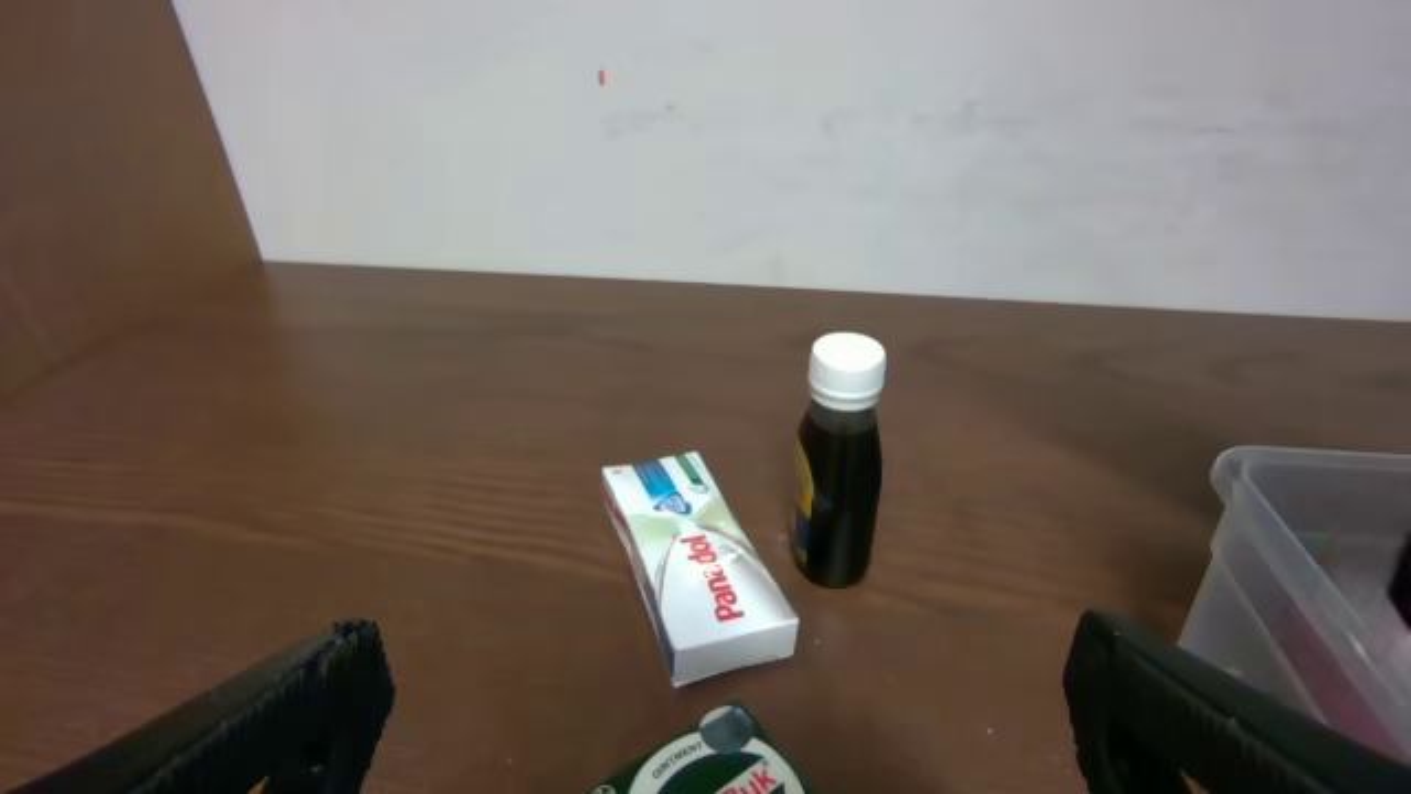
The width of the white Panadol box is five centimetres.
The white cap is roughly three centimetres across.
